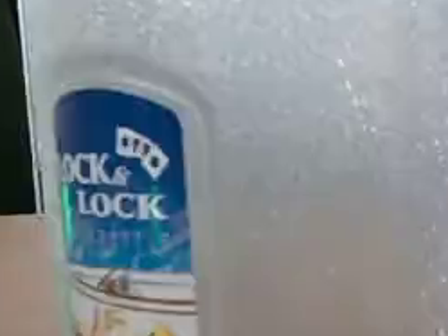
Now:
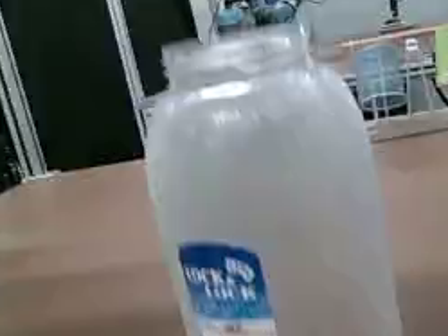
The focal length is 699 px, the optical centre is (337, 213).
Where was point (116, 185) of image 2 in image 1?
[0, 238]
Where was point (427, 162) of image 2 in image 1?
hidden
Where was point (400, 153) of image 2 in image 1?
hidden
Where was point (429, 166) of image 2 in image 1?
hidden
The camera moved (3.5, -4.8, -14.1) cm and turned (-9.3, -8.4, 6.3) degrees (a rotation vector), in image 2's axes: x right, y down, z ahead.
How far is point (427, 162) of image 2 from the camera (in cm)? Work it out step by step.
Same point in image 1: hidden, so can't triangulate
Depth ≈ 106.5 cm
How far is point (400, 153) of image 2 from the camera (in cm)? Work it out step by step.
Same point in image 1: hidden, so can't triangulate
Depth ≈ 115.6 cm
